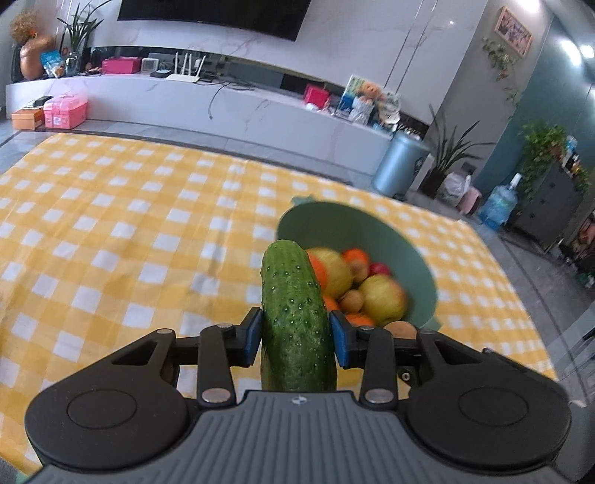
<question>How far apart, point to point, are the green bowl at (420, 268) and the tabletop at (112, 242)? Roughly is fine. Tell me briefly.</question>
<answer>It's about 0.4 metres.</answer>
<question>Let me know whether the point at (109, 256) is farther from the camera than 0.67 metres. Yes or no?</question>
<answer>No</answer>
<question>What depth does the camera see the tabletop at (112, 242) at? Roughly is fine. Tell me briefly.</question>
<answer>Around 0.3 metres.</answer>
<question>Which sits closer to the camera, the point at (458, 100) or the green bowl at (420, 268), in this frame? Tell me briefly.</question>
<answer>The green bowl at (420, 268), I think.</answer>
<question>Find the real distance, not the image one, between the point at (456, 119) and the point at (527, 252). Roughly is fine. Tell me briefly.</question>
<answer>Close to 1.6 metres.</answer>
